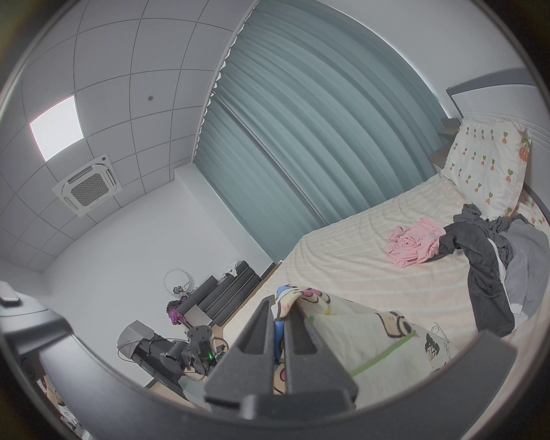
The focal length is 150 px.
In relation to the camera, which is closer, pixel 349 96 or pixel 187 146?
pixel 349 96

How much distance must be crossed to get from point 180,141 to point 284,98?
78.65 inches

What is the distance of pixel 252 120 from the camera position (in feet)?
5.428

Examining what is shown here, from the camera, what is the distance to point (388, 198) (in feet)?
4.116

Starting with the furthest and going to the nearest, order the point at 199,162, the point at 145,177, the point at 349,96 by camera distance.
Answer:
the point at 199,162 → the point at 145,177 → the point at 349,96

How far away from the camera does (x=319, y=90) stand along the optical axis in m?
1.090

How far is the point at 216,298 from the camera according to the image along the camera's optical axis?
230.9 cm

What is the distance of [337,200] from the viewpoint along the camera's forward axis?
161.7 centimetres

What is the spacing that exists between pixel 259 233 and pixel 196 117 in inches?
94.52

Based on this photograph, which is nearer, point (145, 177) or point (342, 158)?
point (342, 158)

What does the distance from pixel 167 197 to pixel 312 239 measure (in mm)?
3034

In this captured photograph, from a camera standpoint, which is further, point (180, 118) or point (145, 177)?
point (145, 177)

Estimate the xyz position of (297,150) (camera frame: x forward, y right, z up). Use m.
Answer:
(1.575, 0.257, 0.791)

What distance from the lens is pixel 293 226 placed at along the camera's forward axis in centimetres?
223.1

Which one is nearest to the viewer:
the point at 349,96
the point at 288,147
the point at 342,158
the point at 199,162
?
the point at 349,96

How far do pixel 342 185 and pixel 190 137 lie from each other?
2.696 m

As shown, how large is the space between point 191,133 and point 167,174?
1.042m

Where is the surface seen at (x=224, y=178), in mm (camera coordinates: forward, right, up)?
(2605, -919, 773)

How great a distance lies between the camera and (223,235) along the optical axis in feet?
9.270

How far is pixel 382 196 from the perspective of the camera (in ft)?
4.231

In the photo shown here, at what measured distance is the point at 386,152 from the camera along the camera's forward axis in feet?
3.503

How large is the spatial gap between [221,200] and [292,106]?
229.5 cm

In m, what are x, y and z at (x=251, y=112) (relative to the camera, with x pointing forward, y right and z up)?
(1.604, -0.291, 1.350)
